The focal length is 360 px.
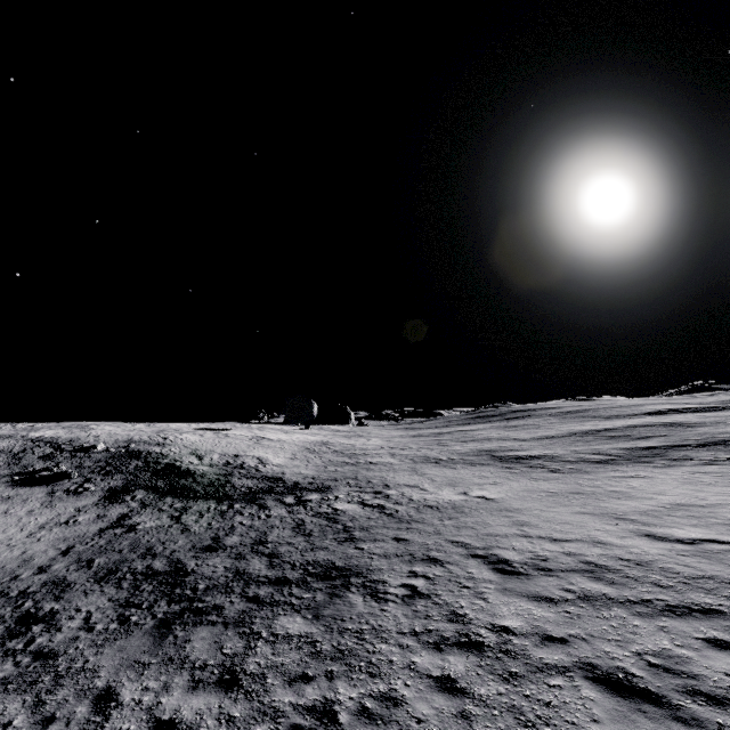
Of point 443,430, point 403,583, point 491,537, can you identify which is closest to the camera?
point 403,583

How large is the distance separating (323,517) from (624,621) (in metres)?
12.1

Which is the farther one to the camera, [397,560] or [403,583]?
[397,560]

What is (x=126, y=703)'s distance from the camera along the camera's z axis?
5957mm

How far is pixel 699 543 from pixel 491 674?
7.50 metres

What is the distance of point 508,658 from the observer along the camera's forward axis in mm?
5688

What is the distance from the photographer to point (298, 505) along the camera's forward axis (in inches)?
746

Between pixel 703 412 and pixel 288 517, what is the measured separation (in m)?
56.2

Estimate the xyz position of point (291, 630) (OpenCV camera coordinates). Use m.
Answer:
(-1.51, 5.44, 7.49)

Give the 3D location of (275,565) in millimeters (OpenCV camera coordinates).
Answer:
(-2812, 6286, 11461)

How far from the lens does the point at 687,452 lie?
74.2 feet

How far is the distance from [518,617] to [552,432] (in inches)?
1530

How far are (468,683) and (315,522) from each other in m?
11.2

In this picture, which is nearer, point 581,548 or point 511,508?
point 581,548

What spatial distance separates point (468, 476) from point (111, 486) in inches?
980

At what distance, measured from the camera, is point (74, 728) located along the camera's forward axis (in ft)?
18.2

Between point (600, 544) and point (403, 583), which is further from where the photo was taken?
point (600, 544)

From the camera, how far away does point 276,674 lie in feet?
20.1

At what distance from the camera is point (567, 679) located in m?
5.09

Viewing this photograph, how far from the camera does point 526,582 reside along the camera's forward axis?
8141 millimetres

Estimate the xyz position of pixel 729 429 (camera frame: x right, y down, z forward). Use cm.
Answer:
(2796, 494, 2800)

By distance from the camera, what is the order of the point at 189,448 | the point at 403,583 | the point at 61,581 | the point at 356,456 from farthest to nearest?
the point at 189,448 → the point at 356,456 → the point at 61,581 → the point at 403,583

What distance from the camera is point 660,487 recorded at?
15406 millimetres
